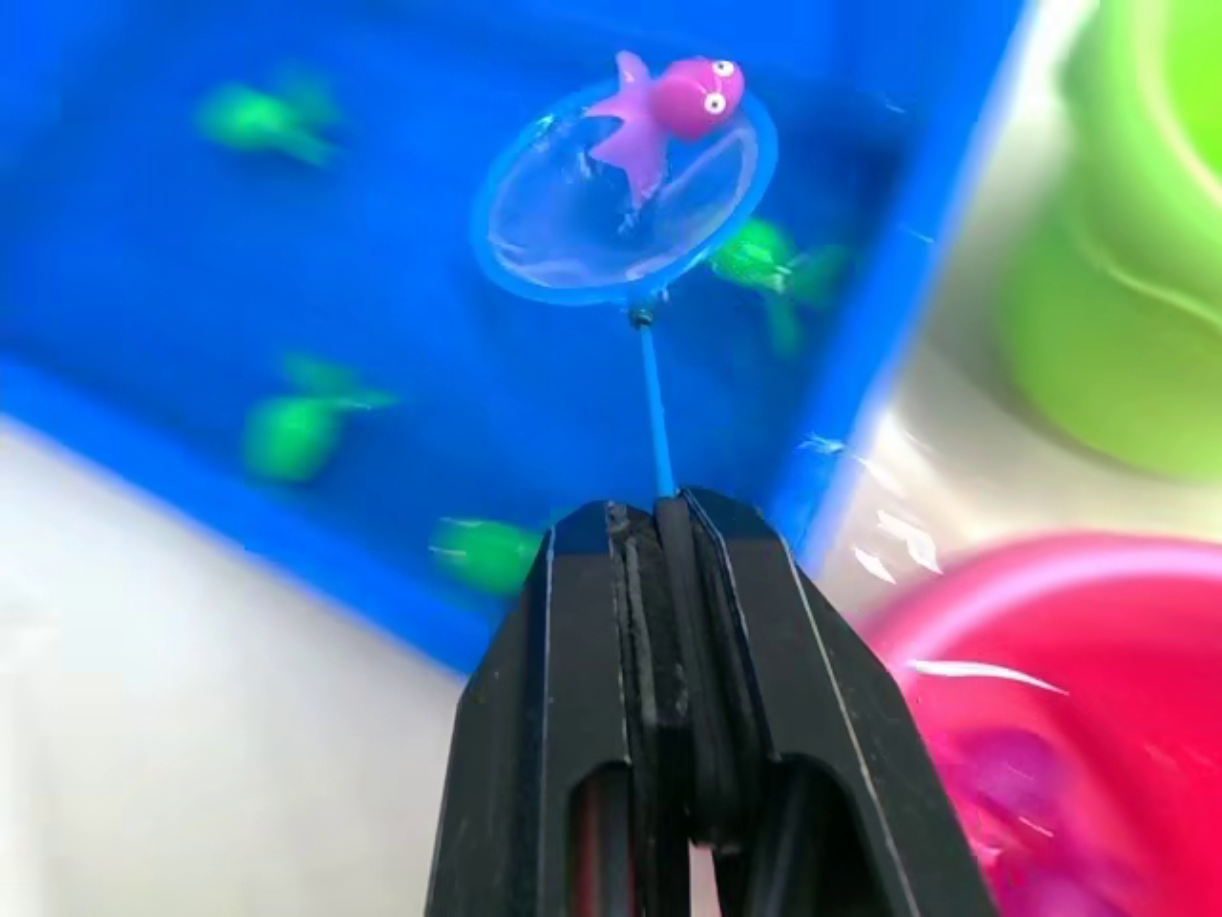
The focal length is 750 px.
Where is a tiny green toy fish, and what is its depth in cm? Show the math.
Location: (294, 430)
Edge pixels: (273, 478), (348, 372)
Apparent size = sqrt((348 - 273)**2 + (478 - 372)**2) = 130 px
Actual size ~ 3.4 cm
Depth = focal length * actual size / apparent size = 750 * 3.4 / 130 = 19.6 cm
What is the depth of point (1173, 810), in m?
0.150
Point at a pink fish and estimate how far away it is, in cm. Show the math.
Location: (694, 96)
Edge pixels: (598, 159), (702, 58)
Apparent size = sqrt((702 - 598)**2 + (159 - 58)**2) = 145 px
Actual size ~ 3.5 cm
Depth = focal length * actual size / apparent size = 750 * 3.5 / 145 = 18.1 cm
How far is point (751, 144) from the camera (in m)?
0.163
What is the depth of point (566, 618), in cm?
6.4
